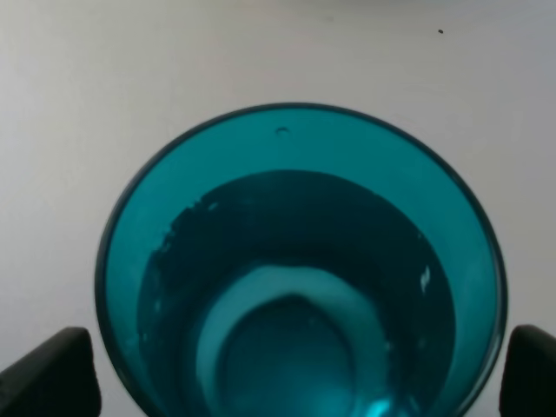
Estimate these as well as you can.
What's the distance from my viewpoint to the spot at pixel (215, 349) (metres)? No need to be exact. Number only.
Answer:
0.16
So how far away from us is the spot at pixel (257, 148) in this picture (metres)? No need to be exact. Number only.
Answer:
0.11
What depth would a depth sensor at the camera report for the spot at pixel (400, 23) (metres)? No need to be exact. Number only.
Answer:
0.25
Please report the distance between the lens and the spot at pixel (39, 42). [metres] No need to be exact. Number only.
Answer:
0.25
